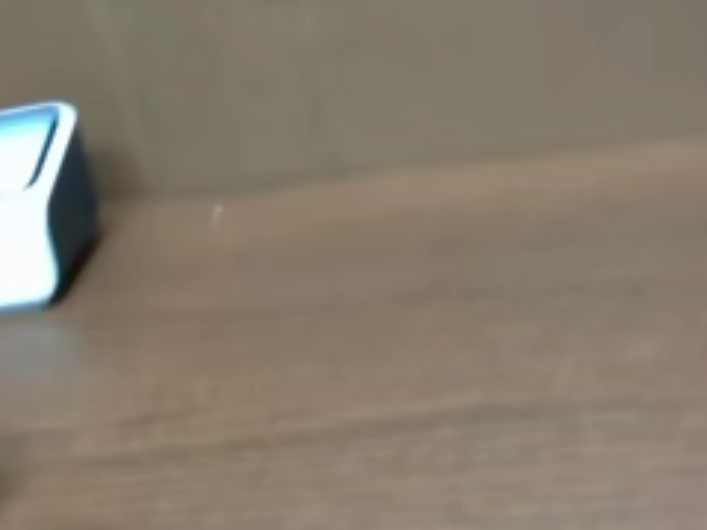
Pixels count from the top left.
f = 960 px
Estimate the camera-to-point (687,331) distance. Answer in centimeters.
42.8cm

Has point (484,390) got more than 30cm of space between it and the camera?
yes

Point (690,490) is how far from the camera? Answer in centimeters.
34.7cm

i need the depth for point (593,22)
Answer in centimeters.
57.4cm

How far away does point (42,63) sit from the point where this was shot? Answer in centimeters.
65.5cm

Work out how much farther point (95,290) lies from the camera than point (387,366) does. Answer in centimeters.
12.7cm

